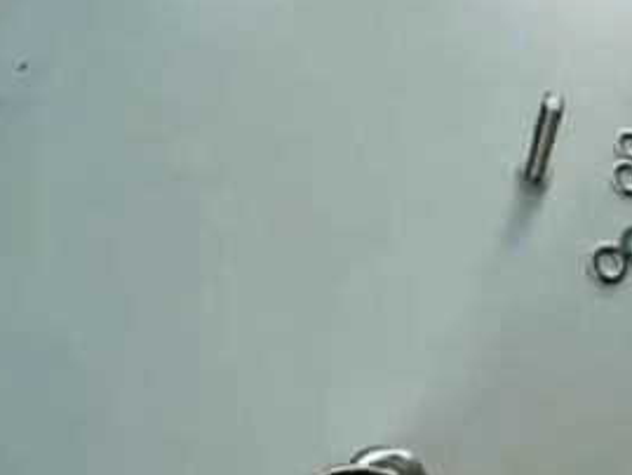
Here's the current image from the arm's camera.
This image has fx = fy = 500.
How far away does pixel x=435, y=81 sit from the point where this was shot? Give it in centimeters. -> 25.6
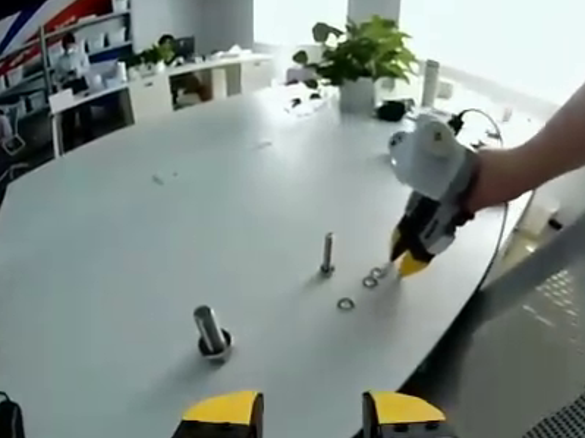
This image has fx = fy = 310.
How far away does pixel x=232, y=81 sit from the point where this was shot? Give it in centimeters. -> 327.6
